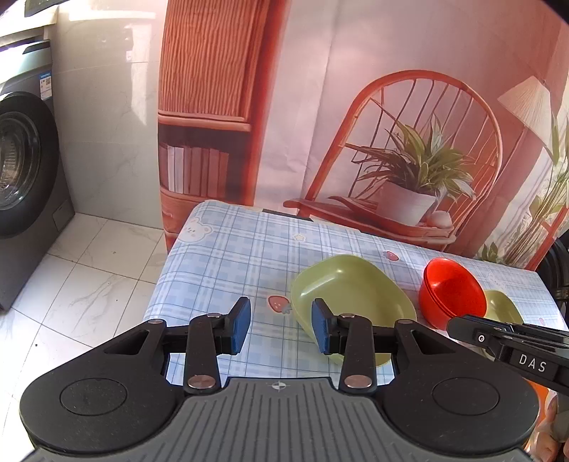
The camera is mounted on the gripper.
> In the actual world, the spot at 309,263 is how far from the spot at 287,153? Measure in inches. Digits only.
8.7
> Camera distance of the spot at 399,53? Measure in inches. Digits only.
13.1
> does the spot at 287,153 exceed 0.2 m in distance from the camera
yes
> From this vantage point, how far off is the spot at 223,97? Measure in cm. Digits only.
40.7
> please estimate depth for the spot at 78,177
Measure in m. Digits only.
0.928
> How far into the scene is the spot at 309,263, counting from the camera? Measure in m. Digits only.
0.382
